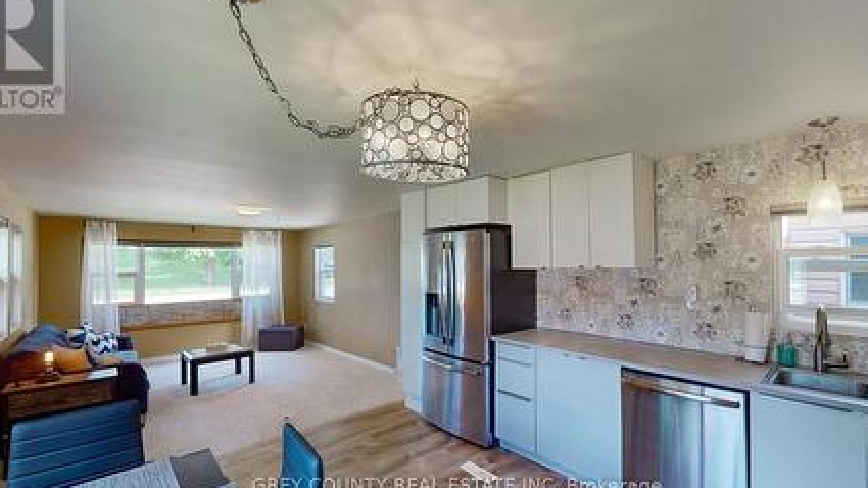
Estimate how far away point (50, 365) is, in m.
3.281
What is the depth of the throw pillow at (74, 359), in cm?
347.1
